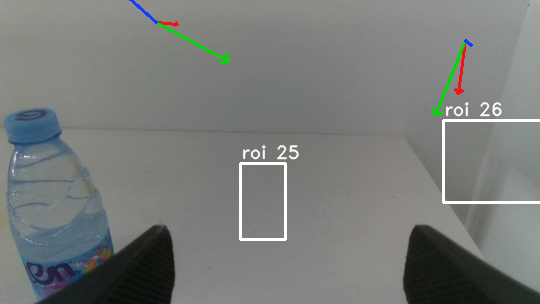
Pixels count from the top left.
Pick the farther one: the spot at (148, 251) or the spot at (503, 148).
the spot at (503, 148)

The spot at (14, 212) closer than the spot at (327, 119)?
yes

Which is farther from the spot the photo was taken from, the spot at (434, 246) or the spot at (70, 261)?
the spot at (70, 261)

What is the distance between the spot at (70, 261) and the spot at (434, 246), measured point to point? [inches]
10.6 in

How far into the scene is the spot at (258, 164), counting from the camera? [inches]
21.5 in

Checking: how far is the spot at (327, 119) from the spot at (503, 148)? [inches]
11.1 in

